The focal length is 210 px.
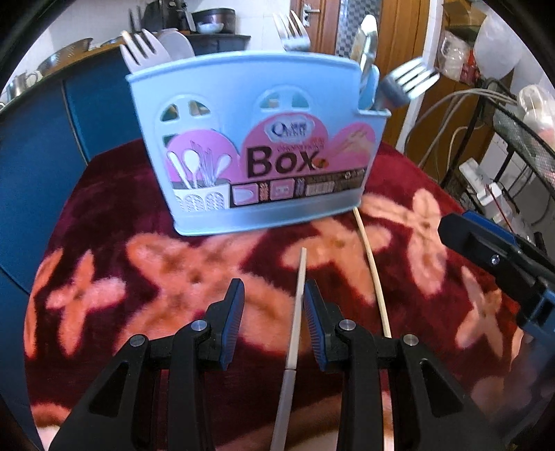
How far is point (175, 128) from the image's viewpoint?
0.355 feet

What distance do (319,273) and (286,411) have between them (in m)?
0.099

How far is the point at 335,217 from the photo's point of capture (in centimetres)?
19.9

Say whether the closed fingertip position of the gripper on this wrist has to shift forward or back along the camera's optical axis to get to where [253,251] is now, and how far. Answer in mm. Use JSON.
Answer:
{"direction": "forward", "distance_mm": 35}

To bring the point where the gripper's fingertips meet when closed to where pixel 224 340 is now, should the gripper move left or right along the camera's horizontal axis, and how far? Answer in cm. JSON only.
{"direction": "left", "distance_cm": 2.0}

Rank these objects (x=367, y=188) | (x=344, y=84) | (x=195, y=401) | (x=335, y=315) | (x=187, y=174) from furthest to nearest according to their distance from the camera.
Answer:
(x=367, y=188), (x=187, y=174), (x=344, y=84), (x=335, y=315), (x=195, y=401)

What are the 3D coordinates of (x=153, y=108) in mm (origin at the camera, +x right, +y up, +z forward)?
(-73, 73, 95)

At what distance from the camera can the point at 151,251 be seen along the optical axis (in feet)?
0.527

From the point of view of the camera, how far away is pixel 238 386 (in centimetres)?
9.8

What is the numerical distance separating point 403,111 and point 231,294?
1.610 meters

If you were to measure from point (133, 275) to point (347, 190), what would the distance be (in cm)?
20.3

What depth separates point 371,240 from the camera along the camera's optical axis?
17.9cm

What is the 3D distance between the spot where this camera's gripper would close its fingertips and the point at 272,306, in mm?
16

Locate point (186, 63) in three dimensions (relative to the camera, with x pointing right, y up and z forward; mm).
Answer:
(-48, 89, 80)

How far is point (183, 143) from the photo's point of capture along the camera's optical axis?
0.116 m

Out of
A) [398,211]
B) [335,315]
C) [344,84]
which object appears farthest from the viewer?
[398,211]

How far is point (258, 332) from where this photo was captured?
12.2 cm

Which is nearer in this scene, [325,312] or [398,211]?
[325,312]

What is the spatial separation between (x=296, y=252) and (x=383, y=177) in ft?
0.591

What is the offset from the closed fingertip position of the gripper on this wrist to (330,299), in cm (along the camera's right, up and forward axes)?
(3.7, -1.2, 0.8)

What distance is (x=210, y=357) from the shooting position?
6.5 cm

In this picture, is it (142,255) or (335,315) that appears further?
(142,255)

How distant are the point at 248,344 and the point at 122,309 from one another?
0.326 ft

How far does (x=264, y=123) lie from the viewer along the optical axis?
0.386 feet

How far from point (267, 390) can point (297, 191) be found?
14.4 cm

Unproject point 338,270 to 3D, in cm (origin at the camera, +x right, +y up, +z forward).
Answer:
(4.6, -2.9, 15.6)
